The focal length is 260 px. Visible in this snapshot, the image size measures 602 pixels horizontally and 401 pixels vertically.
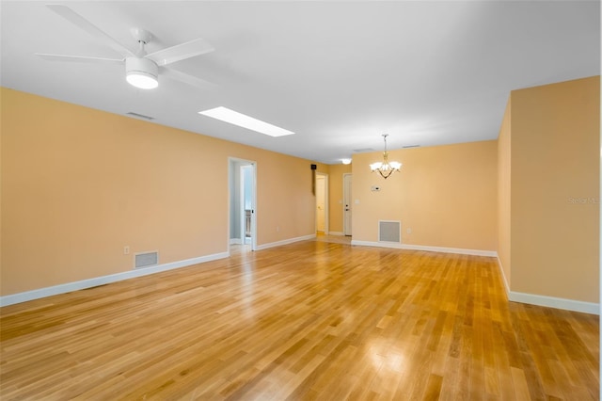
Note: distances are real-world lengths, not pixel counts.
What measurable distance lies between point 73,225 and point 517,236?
237 inches

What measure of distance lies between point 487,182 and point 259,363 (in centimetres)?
623

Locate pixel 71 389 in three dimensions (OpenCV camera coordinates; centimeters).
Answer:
(-157, 129, 178)

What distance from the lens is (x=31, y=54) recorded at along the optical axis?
2.46m

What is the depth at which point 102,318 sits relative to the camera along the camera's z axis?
2.85m

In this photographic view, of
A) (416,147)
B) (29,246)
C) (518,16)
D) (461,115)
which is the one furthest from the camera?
(416,147)

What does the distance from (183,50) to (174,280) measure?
351 cm

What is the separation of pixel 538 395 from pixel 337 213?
797 centimetres

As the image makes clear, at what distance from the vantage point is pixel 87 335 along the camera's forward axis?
8.20ft

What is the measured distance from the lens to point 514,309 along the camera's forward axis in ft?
10.0

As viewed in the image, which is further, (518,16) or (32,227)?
(32,227)

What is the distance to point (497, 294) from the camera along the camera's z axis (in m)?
3.54

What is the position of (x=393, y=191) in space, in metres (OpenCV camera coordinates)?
(2.49, -0.24, 7.00)

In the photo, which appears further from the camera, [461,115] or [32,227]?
[461,115]

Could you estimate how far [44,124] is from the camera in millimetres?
3496

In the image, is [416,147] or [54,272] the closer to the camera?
[54,272]

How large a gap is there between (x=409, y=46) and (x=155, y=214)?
4.58 metres

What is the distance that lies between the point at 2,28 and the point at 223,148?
152 inches

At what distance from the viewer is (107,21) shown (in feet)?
6.54

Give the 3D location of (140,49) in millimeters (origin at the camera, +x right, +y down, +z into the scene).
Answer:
(-1328, -1250, 2158)

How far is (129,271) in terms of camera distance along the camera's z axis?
4.32m

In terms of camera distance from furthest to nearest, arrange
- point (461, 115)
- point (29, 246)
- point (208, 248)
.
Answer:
point (208, 248)
point (461, 115)
point (29, 246)

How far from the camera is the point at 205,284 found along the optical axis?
3992 millimetres
